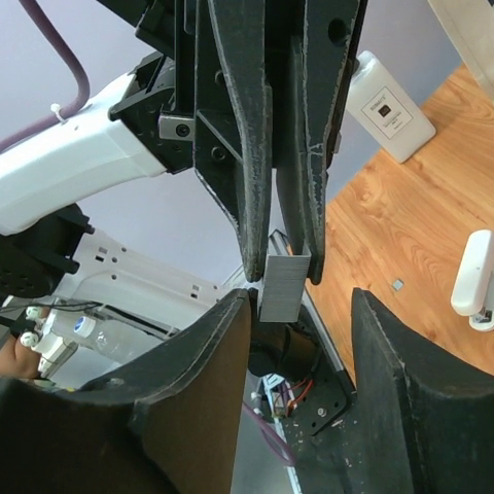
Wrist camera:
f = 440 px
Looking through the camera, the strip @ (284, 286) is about 132 mm away.
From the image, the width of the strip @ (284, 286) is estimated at 13 mm.
